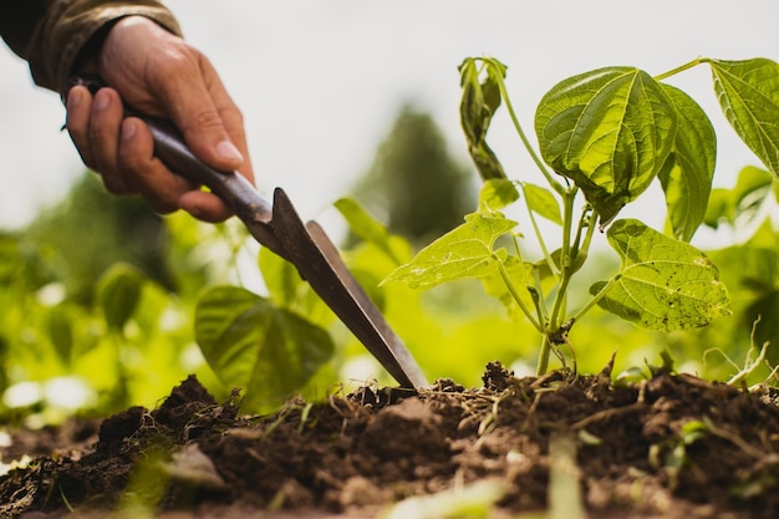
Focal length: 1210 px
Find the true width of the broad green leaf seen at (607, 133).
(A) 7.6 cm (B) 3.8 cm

A

